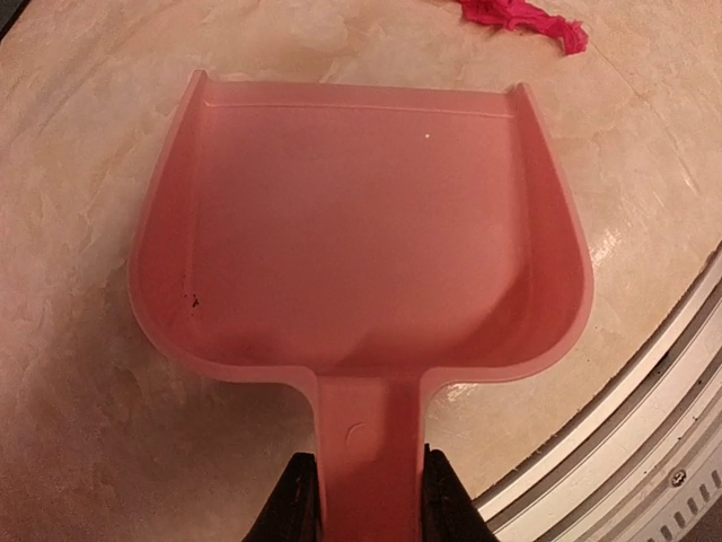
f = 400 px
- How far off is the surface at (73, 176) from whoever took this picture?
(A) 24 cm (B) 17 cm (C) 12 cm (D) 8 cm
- B
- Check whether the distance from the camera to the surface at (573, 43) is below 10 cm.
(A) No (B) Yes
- A
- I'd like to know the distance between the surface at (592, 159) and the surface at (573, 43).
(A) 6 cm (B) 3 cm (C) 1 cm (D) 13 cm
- A
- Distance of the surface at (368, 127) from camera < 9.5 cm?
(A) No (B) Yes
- A
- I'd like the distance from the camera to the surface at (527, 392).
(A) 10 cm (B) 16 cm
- B
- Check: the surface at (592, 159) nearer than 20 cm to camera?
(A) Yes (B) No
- A
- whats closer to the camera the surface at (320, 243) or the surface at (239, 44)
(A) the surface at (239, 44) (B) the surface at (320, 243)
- B
